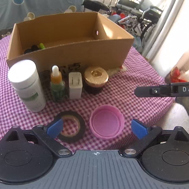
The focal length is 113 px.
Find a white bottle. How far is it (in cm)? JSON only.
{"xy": [26, 84], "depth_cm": 13.7}
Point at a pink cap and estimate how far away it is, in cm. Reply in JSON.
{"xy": [106, 121], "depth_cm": 22.6}
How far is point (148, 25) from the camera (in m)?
1.016
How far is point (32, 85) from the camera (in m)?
0.148
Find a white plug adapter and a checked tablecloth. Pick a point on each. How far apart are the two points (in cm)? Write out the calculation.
White plug adapter: at (75, 85), depth ~ 21.4 cm
Checked tablecloth: at (134, 102), depth ~ 27.5 cm
Gap in the image plane ~ 14.3 cm
Depth gap = 27.5 - 21.4 = 6.1 cm
Distance = sqrt(gap in the image plane**2 + depth gap**2) = sqrt(14.3**2 + 6.1**2) = 15.5 cm
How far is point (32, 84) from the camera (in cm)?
15.0
